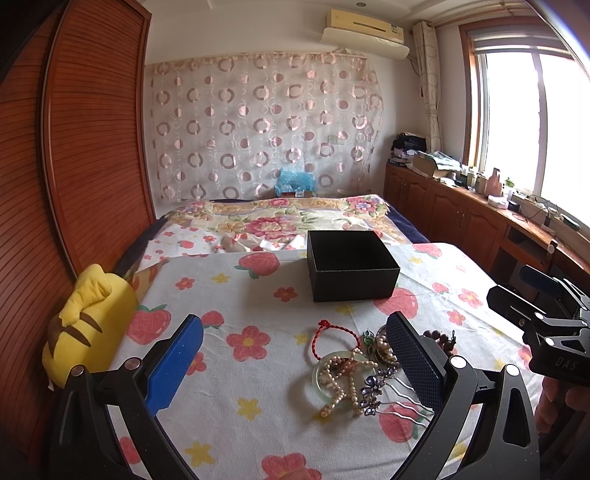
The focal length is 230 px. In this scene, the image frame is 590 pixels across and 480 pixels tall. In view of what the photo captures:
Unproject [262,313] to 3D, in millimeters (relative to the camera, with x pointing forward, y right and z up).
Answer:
(308, -45, -87)

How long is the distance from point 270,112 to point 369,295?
78.64 inches

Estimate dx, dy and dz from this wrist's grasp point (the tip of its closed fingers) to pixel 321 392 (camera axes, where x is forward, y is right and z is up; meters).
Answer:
(0.075, 0.029, -0.114)

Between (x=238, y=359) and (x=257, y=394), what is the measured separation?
5.2cm

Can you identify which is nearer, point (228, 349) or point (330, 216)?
point (228, 349)

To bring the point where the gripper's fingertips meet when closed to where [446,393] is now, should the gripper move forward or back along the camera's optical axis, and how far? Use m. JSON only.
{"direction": "back", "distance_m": 0.078}

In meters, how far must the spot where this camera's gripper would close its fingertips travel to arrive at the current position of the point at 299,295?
0.216

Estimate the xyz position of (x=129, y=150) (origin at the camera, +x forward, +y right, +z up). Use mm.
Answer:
(852, -851, 516)

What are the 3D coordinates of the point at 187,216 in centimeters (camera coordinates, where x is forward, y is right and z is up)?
(121.0, -62.7, 20.2)

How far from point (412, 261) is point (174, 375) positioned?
45.7 centimetres

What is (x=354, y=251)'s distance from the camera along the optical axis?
0.418 metres

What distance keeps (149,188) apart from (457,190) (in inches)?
80.77

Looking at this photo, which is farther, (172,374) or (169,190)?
(169,190)

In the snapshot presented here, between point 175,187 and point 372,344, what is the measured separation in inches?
89.03

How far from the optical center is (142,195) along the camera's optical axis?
1.052m

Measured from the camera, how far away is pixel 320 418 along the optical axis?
0.179 m

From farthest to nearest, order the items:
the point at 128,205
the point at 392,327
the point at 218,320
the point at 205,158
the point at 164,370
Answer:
the point at 205,158
the point at 128,205
the point at 218,320
the point at 392,327
the point at 164,370

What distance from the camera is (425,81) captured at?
1.450 m

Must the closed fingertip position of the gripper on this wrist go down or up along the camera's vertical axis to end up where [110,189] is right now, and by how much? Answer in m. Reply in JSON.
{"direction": "up", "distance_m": 0.306}

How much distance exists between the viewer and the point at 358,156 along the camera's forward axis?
2.041 metres

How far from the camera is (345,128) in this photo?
1914 millimetres

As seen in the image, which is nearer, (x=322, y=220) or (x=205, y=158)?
(x=322, y=220)

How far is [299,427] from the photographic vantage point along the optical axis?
171 millimetres

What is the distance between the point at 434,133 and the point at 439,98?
40.3cm

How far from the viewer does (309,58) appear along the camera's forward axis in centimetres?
153.2

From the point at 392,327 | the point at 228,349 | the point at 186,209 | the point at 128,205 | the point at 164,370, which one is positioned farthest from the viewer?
the point at 186,209

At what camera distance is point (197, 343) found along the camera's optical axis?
0.100 meters
